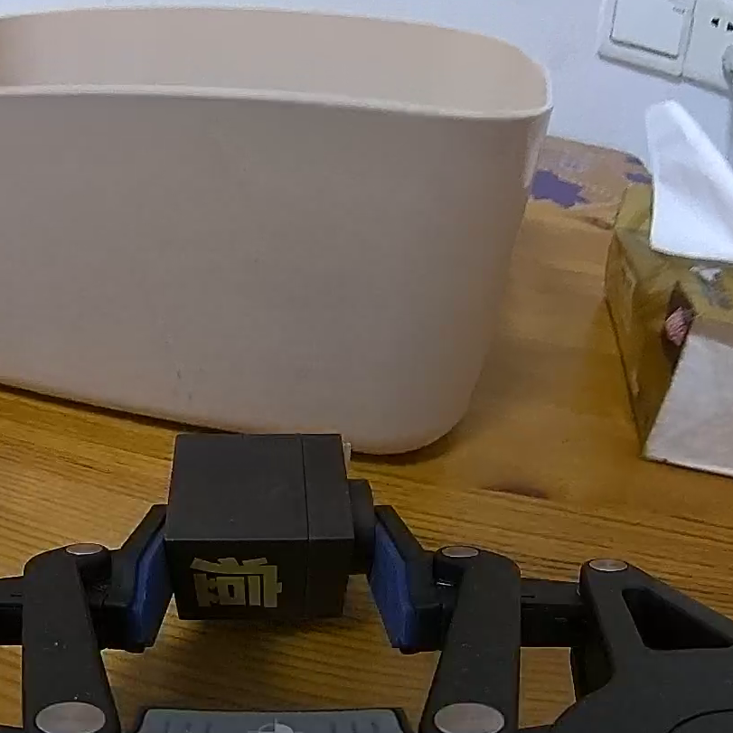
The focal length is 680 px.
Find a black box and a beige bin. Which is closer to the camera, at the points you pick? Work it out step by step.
Black box: pixel (258, 516), depth ~ 12.1 cm
Beige bin: pixel (232, 219), depth ~ 16.5 cm
Comparison: 12.1 < 16.5
Answer: black box
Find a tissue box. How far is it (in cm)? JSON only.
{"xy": [729, 389], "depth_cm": 19.5}
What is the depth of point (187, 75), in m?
0.34
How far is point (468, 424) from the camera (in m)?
0.24
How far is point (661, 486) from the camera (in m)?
0.21
